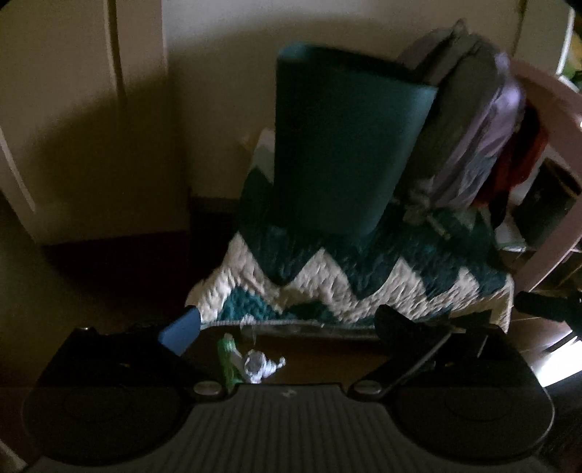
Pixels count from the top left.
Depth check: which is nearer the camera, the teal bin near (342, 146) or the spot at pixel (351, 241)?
Pretty sure it's the teal bin near (342, 146).

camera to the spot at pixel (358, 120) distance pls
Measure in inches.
Somewhere near 11.6 inches.

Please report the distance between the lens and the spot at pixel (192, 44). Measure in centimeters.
The spot at pixel (192, 44) sits about 53.6 centimeters away.

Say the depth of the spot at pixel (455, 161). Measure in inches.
Close to 17.2 inches.

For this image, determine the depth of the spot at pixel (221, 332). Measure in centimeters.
Roughly 72.5 centimeters from the viewpoint.

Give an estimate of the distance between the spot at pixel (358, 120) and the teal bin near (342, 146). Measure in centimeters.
About 4.2 centimeters.

